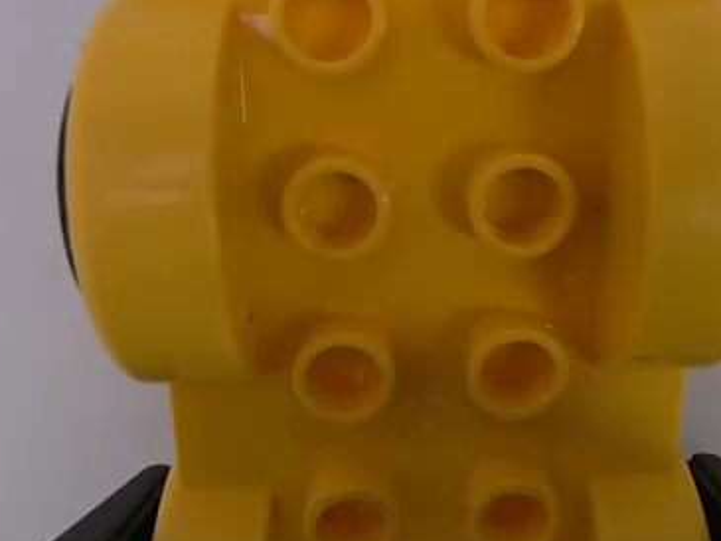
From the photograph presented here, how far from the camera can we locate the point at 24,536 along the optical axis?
0.12 m

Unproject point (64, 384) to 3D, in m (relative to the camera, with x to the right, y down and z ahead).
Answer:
(-0.043, 0.017, 0.118)

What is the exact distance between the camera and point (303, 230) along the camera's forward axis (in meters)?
0.07

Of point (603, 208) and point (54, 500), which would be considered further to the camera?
point (54, 500)

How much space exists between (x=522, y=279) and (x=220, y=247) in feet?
0.09

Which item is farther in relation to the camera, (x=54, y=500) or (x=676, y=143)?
(x=54, y=500)

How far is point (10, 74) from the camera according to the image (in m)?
0.11

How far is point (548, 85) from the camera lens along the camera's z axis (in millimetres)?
66

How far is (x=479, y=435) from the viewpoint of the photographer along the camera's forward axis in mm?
76

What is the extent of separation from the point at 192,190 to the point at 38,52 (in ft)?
0.21

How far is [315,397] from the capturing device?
72 mm

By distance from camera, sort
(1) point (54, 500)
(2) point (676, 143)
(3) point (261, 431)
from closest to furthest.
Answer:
(2) point (676, 143)
(3) point (261, 431)
(1) point (54, 500)

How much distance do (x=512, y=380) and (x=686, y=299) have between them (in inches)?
0.73

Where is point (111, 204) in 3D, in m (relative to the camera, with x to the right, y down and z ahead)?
(-0.019, -0.005, 0.061)

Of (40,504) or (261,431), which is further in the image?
(40,504)

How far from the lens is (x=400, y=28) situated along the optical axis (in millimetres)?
66

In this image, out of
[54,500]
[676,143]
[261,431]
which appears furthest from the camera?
[54,500]

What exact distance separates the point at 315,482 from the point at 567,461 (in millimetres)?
25

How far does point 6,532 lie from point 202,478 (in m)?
0.06

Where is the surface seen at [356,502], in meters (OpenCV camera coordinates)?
(0.000, 0.023, 0.078)

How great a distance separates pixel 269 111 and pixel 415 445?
0.04 metres

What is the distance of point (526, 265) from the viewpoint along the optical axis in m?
0.07

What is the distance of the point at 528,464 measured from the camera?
0.249ft
